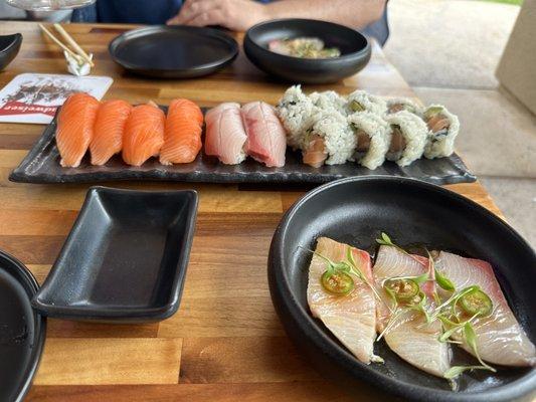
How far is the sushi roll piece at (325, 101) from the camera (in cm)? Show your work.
Edge pixels: (308, 95), (346, 104)
Physical size ≈ 4.1 cm
Size in pixels = √((346 − 308)² + (104 − 95)²) = 39 px
Focal length ≈ 420 px
Depth = focal length × physical size / size in pixels = 420 × 4.1 / 39 = 44.2 cm
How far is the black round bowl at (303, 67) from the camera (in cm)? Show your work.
Edge pixels: (243, 49), (371, 49)
Physical size ≈ 17.4 cm
Size in pixels = 371 − 243 = 128 px
Depth = focal length × physical size / size in pixels = 420 × 17.4 / 128 = 57.1 cm
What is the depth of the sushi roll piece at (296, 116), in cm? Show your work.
Edge pixels: (282, 95), (301, 148)
Physical size ≈ 5.6 cm
Size in pixels = √((301 − 282)² + (148 − 95)²) = 56 px
Depth = focal length × physical size / size in pixels = 420 × 5.6 / 56 = 42.0 cm
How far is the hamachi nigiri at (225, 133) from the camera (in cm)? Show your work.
Edge pixels: (226, 102), (226, 164)
Physical size ≈ 6.0 cm
Size in pixels = 164 − 102 = 62 px
Depth = focal length × physical size / size in pixels = 420 × 6.0 / 62 = 40.6 cm
